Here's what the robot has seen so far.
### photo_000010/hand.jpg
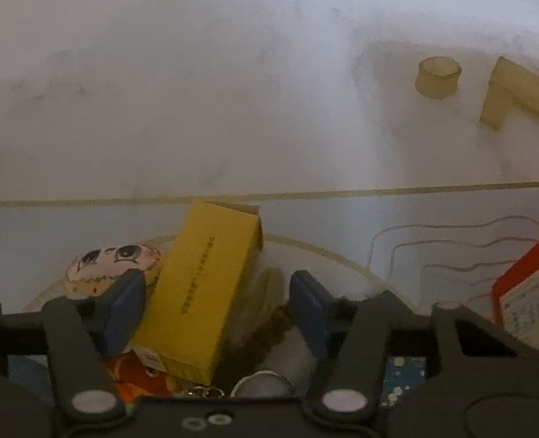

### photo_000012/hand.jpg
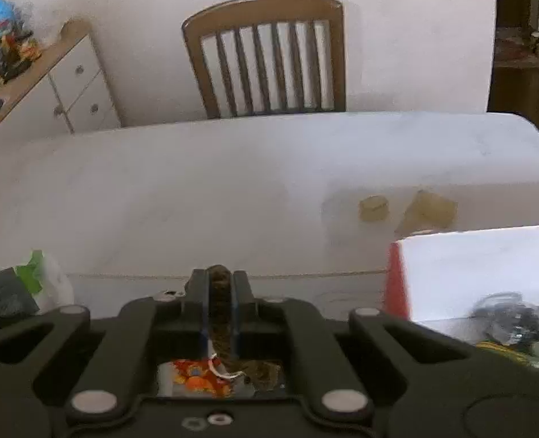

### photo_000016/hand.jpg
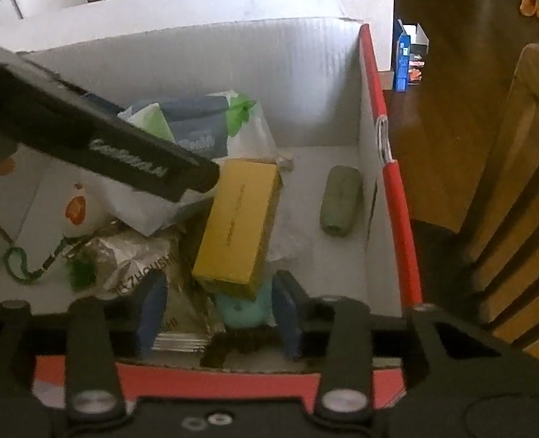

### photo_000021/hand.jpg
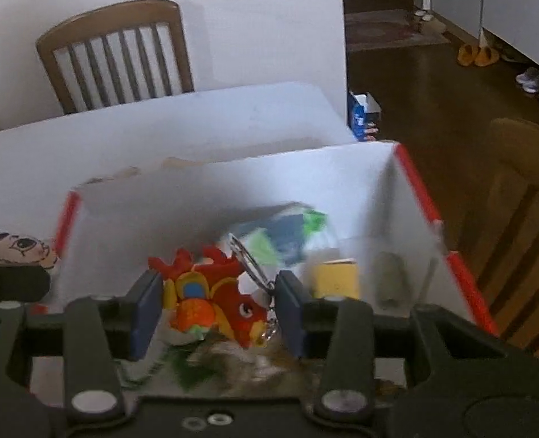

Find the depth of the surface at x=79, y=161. 55.7 cm
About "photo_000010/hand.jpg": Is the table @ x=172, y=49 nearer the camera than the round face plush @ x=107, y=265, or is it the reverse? the round face plush
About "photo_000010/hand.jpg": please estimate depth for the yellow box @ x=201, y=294 15.8 cm
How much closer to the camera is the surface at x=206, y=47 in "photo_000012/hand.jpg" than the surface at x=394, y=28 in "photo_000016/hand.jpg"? 24.9 cm
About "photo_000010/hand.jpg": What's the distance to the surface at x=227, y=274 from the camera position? 16.4 cm
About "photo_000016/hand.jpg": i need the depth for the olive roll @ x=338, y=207 27.6 cm
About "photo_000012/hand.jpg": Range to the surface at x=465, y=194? 46.6 cm
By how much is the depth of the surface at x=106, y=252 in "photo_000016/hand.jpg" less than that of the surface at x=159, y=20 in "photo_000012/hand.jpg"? 93.1 cm
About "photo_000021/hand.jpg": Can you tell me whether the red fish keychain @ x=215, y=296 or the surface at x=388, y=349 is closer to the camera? the surface at x=388, y=349
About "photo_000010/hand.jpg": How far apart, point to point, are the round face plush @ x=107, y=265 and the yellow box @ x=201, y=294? 4.7 cm
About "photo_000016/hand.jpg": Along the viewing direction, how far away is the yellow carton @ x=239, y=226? 21.8 cm
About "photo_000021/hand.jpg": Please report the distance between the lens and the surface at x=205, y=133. 57.1 cm
